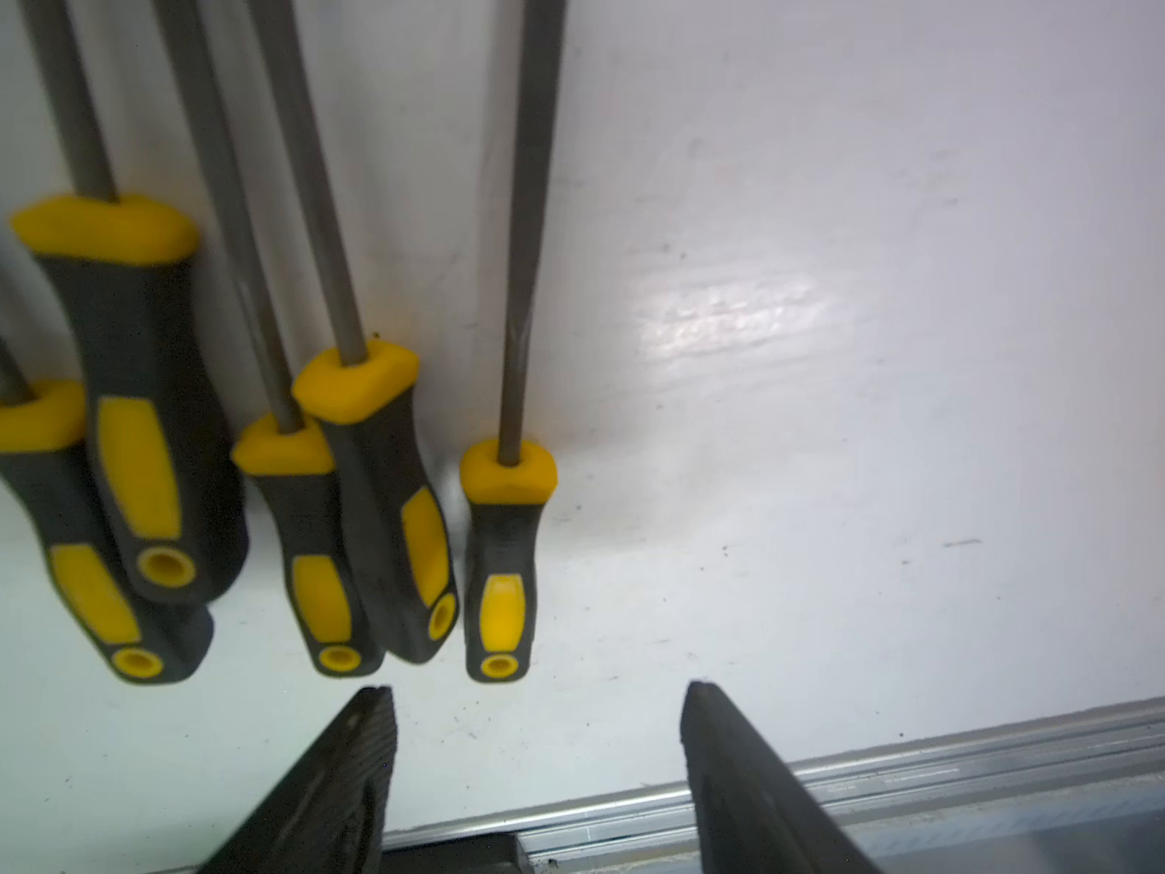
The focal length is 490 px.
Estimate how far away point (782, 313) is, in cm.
8.1
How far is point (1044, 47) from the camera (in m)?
0.063
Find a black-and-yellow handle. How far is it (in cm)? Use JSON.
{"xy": [151, 639], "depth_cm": 9.0}
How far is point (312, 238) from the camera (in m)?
0.064
